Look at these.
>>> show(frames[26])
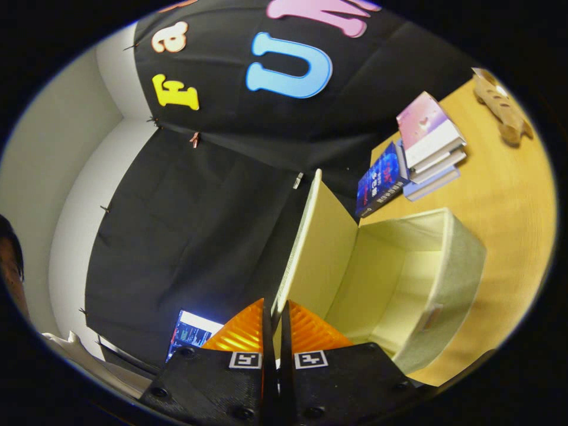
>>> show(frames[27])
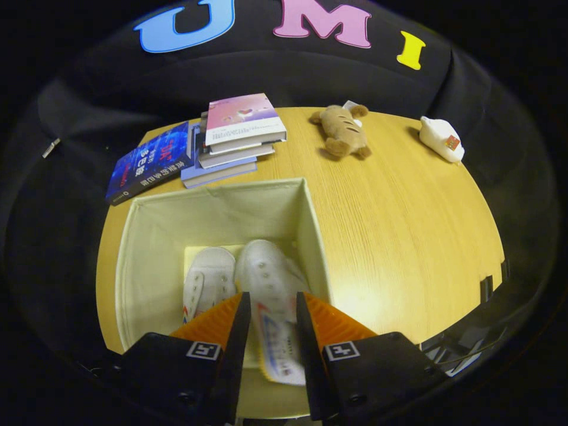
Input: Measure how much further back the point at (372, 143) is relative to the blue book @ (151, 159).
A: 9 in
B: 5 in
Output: B
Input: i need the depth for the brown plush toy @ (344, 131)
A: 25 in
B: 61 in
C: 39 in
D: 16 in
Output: D
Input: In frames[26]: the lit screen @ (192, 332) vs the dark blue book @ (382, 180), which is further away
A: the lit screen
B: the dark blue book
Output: A
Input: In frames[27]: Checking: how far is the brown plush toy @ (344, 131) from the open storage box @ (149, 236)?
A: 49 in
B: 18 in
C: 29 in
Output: B
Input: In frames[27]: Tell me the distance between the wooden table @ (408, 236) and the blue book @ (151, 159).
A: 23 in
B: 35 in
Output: A
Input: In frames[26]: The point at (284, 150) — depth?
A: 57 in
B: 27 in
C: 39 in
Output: C
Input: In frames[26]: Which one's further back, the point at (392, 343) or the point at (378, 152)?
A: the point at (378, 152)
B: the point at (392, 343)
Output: A
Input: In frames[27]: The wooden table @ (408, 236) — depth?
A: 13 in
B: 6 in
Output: A
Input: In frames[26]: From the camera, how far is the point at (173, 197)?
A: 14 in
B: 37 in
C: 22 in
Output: B
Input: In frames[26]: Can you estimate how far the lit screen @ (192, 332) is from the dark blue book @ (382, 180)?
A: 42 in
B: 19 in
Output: A
